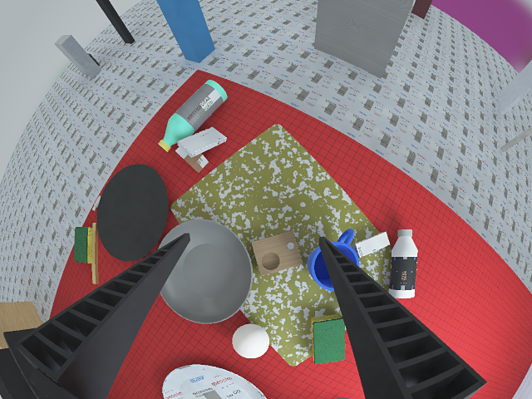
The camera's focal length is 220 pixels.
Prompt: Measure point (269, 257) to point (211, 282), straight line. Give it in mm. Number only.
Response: 125

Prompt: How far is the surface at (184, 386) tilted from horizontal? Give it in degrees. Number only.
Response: 1

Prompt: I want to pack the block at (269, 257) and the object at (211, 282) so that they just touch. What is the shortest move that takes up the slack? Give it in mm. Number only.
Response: 14

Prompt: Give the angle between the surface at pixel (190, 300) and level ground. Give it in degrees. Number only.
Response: 30

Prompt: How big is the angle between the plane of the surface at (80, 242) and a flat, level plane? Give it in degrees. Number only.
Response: 0

